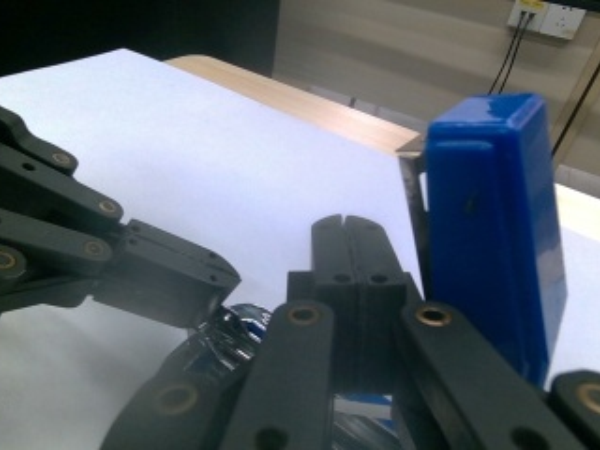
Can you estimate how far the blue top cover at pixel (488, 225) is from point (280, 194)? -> 198 millimetres
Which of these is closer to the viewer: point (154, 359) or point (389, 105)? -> Point (154, 359)
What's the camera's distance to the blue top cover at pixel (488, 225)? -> 66 millimetres
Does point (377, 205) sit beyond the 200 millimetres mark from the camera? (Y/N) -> Y
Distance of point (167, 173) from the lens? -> 265 millimetres
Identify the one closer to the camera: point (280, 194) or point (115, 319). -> Point (115, 319)
